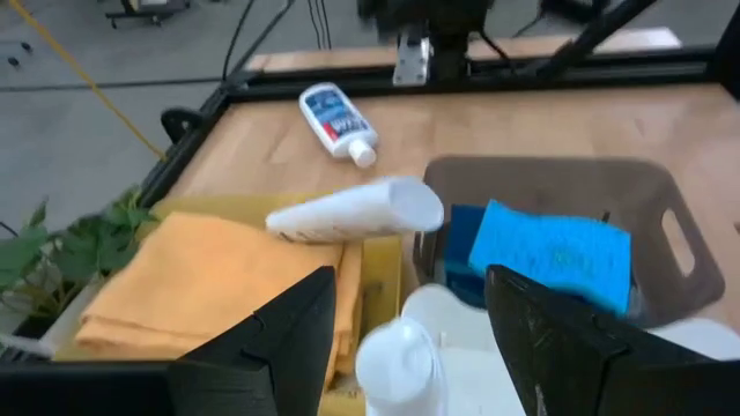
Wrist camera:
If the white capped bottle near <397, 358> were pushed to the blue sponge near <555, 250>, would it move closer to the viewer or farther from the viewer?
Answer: farther
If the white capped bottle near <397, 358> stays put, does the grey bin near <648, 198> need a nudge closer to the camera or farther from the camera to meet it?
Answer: closer
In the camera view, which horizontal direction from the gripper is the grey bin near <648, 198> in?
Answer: right
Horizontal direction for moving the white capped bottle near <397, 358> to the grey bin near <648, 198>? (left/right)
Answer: right
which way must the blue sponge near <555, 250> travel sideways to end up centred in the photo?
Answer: left
